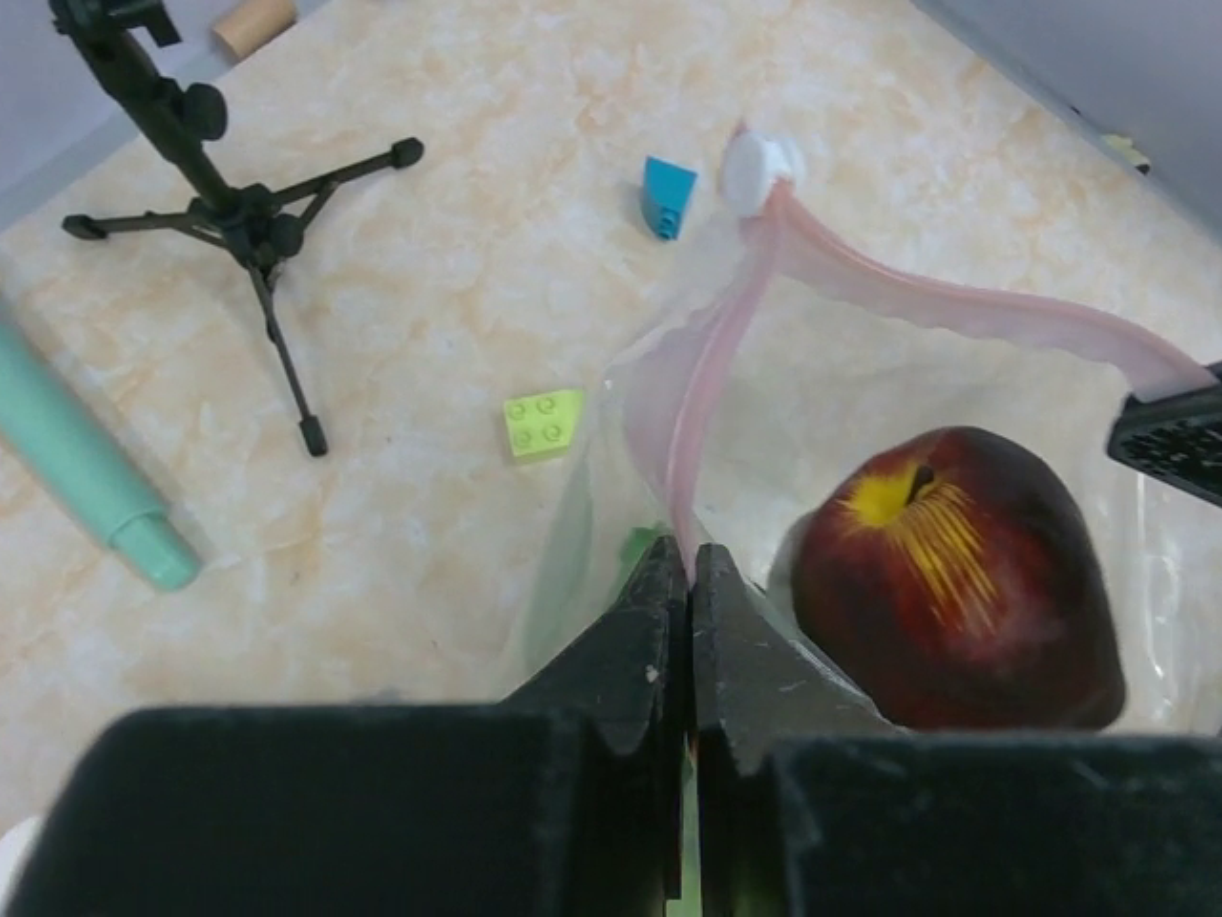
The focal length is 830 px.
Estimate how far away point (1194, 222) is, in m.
0.564
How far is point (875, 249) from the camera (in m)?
0.525
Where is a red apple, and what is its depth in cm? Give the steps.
Position in the image: (951, 610)
Endpoints: (793, 578), (1102, 578)
Size in pixels = 1102 - 793 = 309 px
Real size ≈ 6.9 cm
Distance = focal length * real size / size in pixels = 830 * 6.9 / 309 = 18.5 cm
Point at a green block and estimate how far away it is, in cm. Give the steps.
Position in the image: (541, 415)
Endpoints: (509, 432), (578, 419)
Size in pixels = sqrt((578 - 509)^2 + (432 - 419)^2) = 70 px
Real size ≈ 3.8 cm
Distance = focal length * real size / size in pixels = 830 * 3.8 / 70 = 45.1 cm
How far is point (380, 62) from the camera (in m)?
0.520
